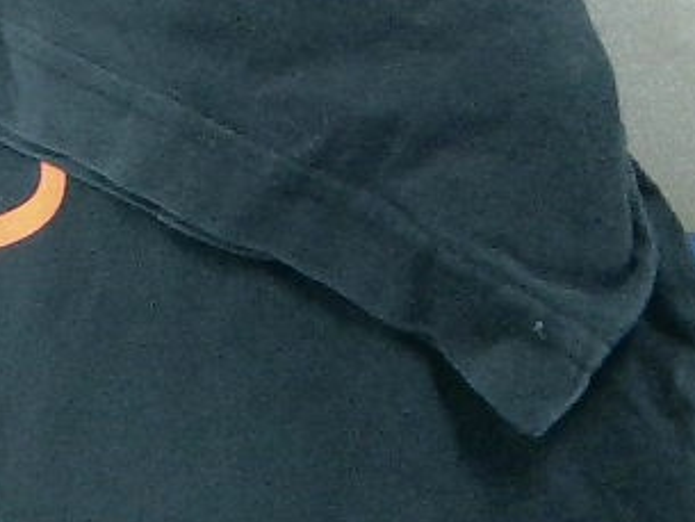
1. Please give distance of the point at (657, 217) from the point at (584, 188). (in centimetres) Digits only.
2.1
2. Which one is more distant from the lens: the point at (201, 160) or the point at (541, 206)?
point at (201, 160)
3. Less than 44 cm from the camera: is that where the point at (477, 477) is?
Yes
